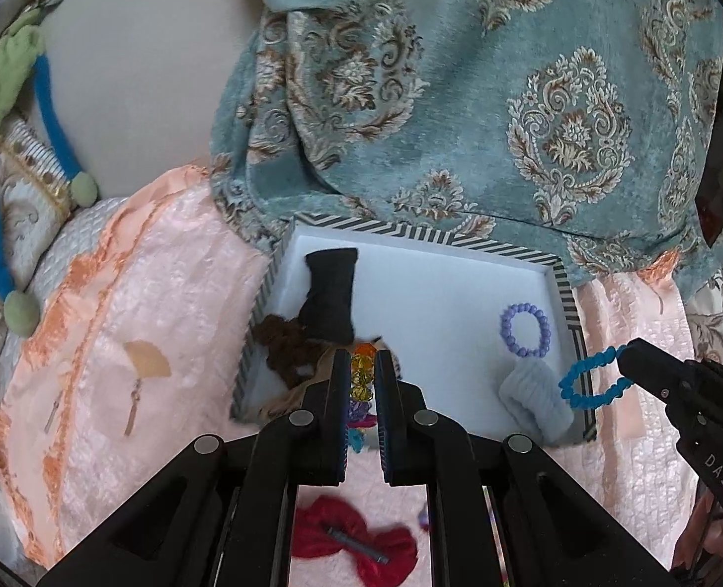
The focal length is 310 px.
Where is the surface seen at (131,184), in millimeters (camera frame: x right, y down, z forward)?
(-438, -205, 437)

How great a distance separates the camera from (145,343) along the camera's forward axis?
10.39 inches

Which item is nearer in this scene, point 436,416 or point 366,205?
point 436,416

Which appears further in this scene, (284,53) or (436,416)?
(284,53)

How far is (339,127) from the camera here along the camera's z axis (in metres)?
0.328

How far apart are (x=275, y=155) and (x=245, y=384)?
0.251 meters

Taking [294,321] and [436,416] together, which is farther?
[294,321]

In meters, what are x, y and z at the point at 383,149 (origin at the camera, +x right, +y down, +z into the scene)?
(0.026, -0.173, 0.340)

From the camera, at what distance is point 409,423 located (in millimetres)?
81

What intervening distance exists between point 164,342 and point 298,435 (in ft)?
0.898

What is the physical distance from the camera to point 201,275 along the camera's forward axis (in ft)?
1.033

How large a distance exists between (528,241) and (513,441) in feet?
1.208

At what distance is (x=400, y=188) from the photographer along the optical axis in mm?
363

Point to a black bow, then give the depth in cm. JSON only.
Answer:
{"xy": [331, 295], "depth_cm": 26.8}

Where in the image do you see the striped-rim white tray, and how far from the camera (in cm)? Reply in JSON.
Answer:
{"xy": [565, 285], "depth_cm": 30.6}

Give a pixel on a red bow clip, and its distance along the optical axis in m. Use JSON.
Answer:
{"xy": [359, 546], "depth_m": 0.164}

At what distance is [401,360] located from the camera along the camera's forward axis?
10.92 inches

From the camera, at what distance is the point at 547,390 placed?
0.734 feet

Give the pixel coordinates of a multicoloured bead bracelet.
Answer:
[361, 382]

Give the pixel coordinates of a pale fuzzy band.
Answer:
(532, 402)

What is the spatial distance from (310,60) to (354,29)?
0.069 m

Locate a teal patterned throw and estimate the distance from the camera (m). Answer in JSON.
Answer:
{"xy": [463, 111], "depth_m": 0.302}

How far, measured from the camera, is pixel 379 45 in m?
0.275
